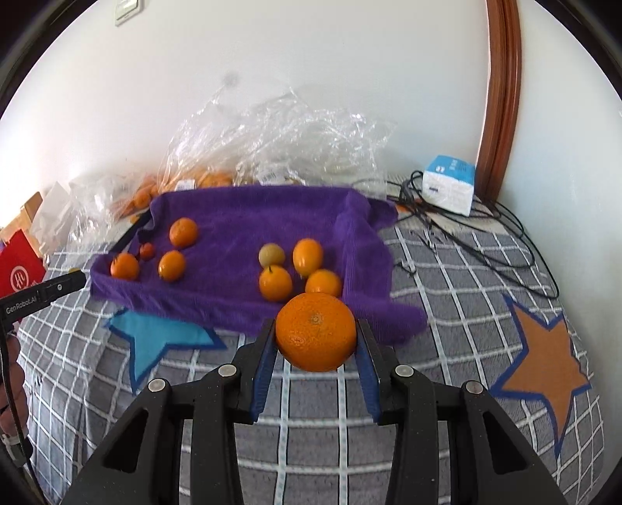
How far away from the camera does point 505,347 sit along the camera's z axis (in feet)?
0.546

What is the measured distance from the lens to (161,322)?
0.208 m

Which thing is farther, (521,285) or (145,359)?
(521,285)

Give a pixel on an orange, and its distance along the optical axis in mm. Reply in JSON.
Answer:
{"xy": [316, 331], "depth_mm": 100}

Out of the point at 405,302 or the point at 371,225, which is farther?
the point at 371,225

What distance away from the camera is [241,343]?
196mm

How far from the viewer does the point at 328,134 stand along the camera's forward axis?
0.353 meters

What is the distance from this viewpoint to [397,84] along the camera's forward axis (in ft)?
1.132

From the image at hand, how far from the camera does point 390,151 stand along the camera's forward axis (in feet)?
1.442

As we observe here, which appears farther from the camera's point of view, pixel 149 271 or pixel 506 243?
pixel 506 243

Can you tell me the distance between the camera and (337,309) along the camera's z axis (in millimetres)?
109

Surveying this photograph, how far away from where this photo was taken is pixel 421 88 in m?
0.344

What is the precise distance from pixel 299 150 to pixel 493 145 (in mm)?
422

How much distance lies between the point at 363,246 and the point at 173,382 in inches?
8.70

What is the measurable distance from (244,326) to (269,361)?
111 mm

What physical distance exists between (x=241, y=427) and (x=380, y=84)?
0.537m

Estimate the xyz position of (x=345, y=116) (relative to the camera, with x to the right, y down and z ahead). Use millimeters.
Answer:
(45, -229, 320)

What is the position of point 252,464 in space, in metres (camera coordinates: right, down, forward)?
(-0.045, 0.141, 0.120)
